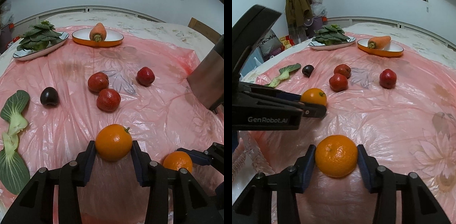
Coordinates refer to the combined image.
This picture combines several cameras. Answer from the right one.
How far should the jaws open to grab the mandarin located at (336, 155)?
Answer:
1.7 inches.
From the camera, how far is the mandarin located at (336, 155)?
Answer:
3.9 inches.
